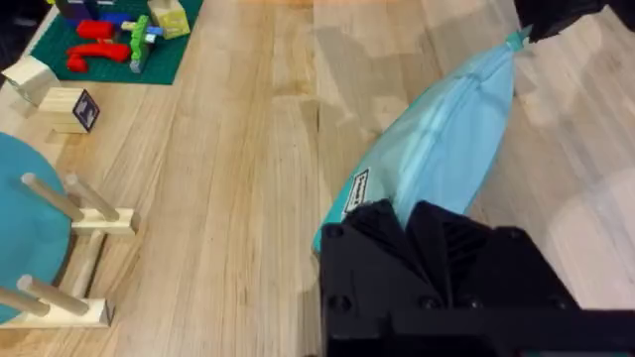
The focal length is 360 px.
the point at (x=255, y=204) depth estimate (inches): 12
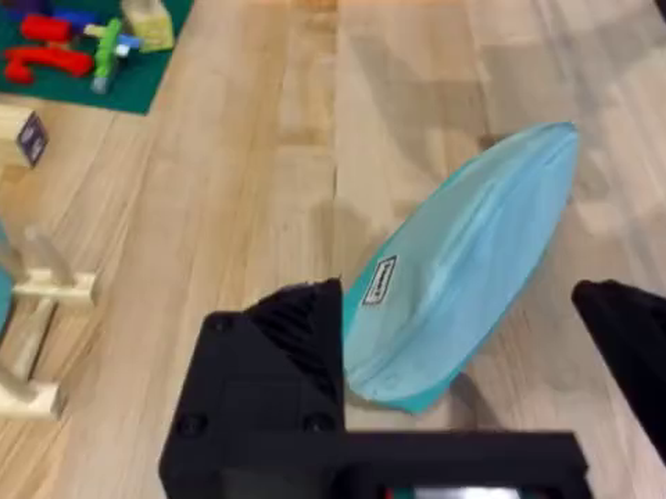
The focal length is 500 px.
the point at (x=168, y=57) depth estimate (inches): 17
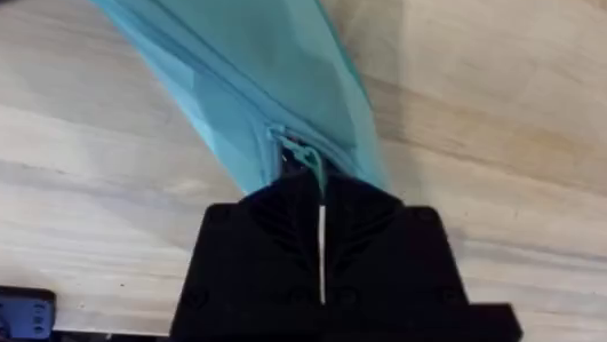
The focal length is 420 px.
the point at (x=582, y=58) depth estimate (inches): 11
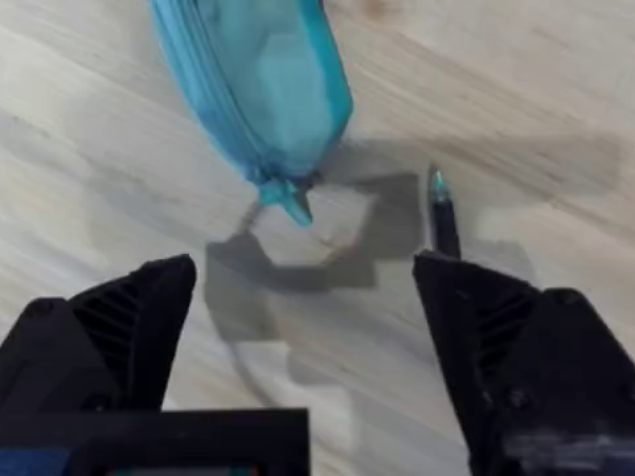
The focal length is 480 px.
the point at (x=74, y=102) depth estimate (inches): 11
